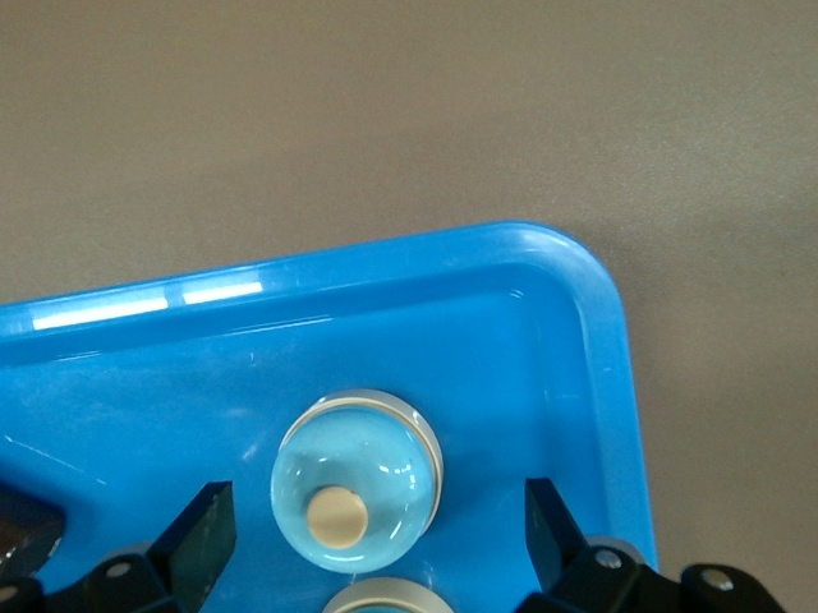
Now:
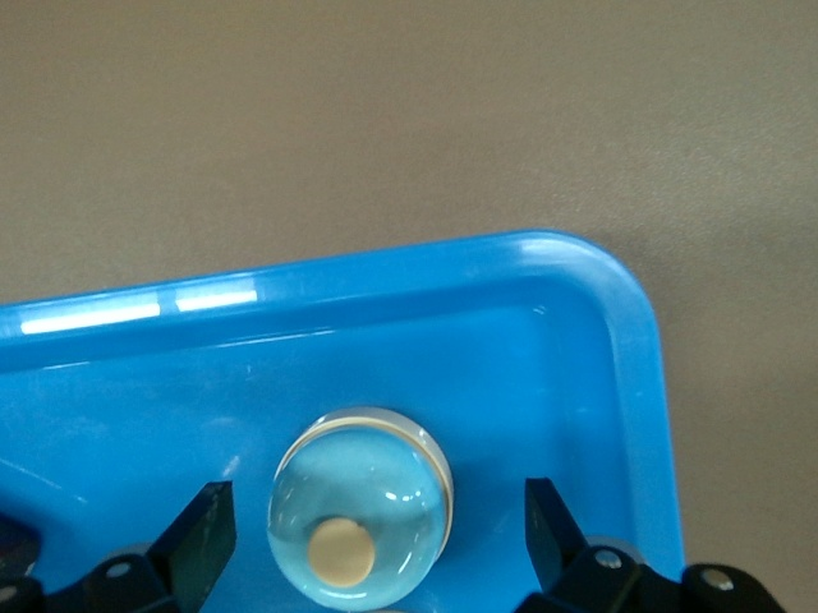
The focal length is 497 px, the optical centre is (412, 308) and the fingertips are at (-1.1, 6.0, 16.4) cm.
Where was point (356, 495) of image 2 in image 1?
[351, 466]
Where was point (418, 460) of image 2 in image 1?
[409, 437]
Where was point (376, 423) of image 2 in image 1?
[370, 403]
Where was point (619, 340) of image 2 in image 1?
[587, 321]
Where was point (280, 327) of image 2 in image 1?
[280, 316]
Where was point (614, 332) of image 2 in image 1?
[583, 314]
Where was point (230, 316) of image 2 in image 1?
[231, 306]
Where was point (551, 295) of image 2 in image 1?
[527, 282]
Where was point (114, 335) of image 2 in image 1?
[125, 327]
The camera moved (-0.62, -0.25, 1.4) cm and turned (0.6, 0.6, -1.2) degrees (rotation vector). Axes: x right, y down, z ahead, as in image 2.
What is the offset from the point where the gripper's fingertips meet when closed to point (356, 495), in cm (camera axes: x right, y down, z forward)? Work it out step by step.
In image 1: (351, 466)
Lens distortion: small
Without the rotation = (351, 466) rotated by (-0.6, -0.6, 1.2) degrees = (342, 471)
Disparity in y = 471 - 495 = -24 px
Pixels from centre = 471 - 308 = 163 px
Depth = (focal length * move down - pixels from centre * move ahead) / disparity = (497 * (-0.25) - 163 * 1.4) / (-24) = (-124.25 - 228.2) / (-24) = -352.45 / (-24) = 14.7 cm
Right of the camera = (x - centre x) * depth / focal length = (356 - 412) * 14.7 / 497 = -1.7 cm
Down from the camera = (y - centre y) * depth / focal length = (495 - 308) * 14.7 / 497 = 5.5 cm
From the fingertips = (right, down, depth) - fingertips = (-1.7, 5.5, 14.7) - (-1.1, 6.0, 16.4) = (-0.6, -0.5, -1.7) cm
Between the fingers? yes
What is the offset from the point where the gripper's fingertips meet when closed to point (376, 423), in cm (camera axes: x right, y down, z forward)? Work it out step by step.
In image 1: (370, 403)
Lens distortion: small
Without the rotation = (370, 403) rotated by (-0.6, -0.6, 1.2) degrees = (363, 408)
Disparity in y = 408 - 423 = -15 px
Pixels from centre = 408 - 308 = 100 px
Depth = (focal length * move down - pixels from centre * move ahead) / disparity = (497 * (-0.25) - 100 * 1.4) / (-15) = (-124.25 - 140) / (-15) = -264.25 / (-15) = 17.6 cm
Right of the camera = (x - centre x) * depth / focal length = (376 - 412) * 17.6 / 497 = -1.3 cm
Down from the camera = (y - centre y) * depth / focal length = (423 - 308) * 17.6 / 497 = 4.1 cm
From the fingertips = (right, down, depth) - fingertips = (-1.3, 4.1, 17.6) - (-1.1, 6.0, 16.4) = (-0.2, -1.9, 1.2) cm
Between the fingers? maybe
